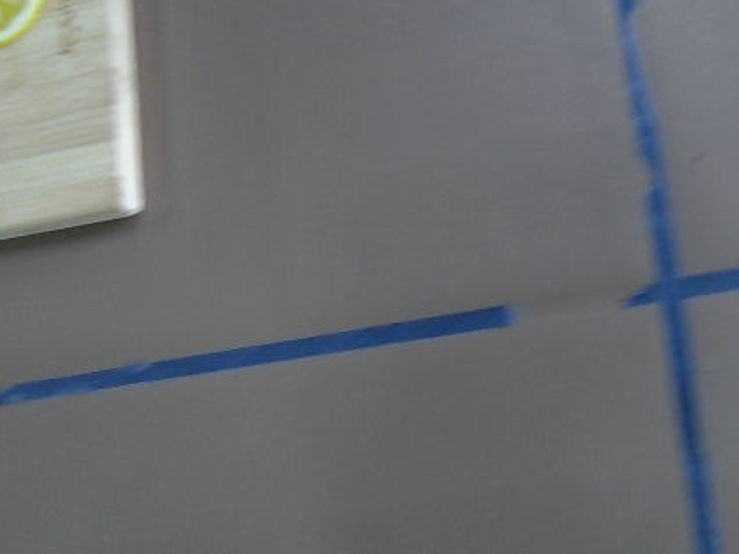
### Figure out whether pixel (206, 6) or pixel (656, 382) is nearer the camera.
pixel (656, 382)

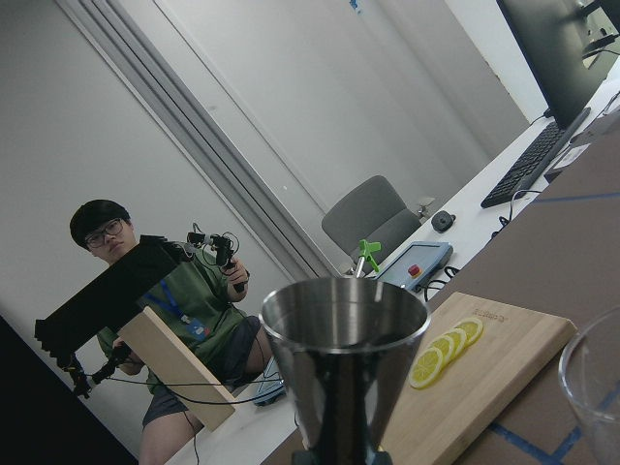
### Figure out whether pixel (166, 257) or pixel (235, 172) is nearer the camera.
pixel (235, 172)

